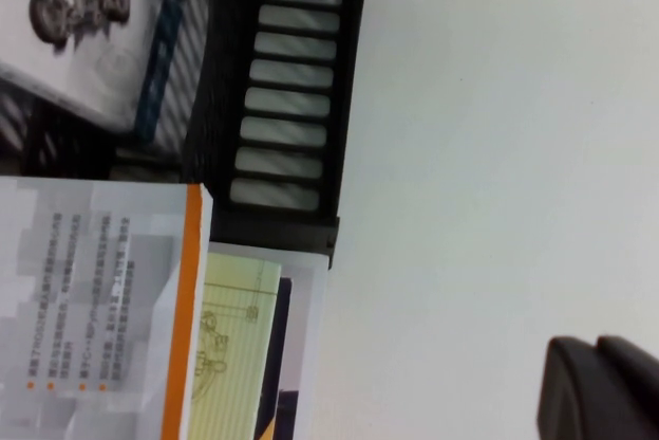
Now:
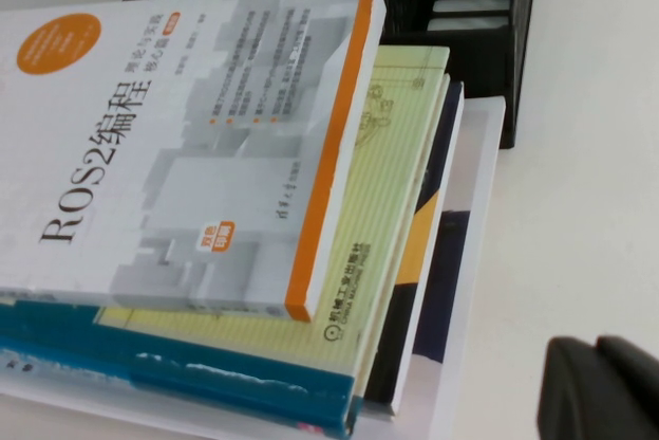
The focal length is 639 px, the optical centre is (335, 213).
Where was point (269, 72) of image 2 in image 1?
[90, 314]
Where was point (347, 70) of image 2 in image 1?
[179, 317]
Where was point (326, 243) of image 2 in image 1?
out of view
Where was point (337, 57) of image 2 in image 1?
[167, 298]
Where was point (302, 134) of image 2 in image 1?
[137, 411]
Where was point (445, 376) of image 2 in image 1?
out of view
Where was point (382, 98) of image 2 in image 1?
[216, 332]
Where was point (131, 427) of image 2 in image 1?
out of view
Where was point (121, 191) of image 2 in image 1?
out of view
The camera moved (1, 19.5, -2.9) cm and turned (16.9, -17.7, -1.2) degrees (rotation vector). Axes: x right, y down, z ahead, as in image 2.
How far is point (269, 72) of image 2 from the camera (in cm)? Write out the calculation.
Same point in image 1: (90, 314)
Lens distortion: small
Corrected for the turn = (90, 314) rotated by (-16.9, 17.7, 1.2) degrees = (284, 506)
Parallax in y = 506 − 72 = 434 px
Pixels from centre = 506 − 213 = 293 px
Depth = (focal length × move down − pixels from centre × move ahead) / parallax = (639 × 19.5 − 293 × (-2.9)) / 434 = (12460.5 − (-849.7)) / 434 = 13310.2 / 434 = 30.7 cm
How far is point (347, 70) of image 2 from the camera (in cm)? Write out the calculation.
Same point in image 1: (179, 317)
Lens distortion: small
Corrected for the turn = (179, 317) rotated by (-16.9, 17.7, 1.2) degrees = (371, 520)
Parallax in y = 520 − 70 = 450 px
Pixels from centre = 520 − 213 = 307 px
Depth = (focal length × move down − pixels from centre × move ahead) / parallax = (639 × 19.5 − 307 × (-2.9)) / 450 = (12460.5 − (-890.3)) / 450 = 13350.8 / 450 = 29.7 cm
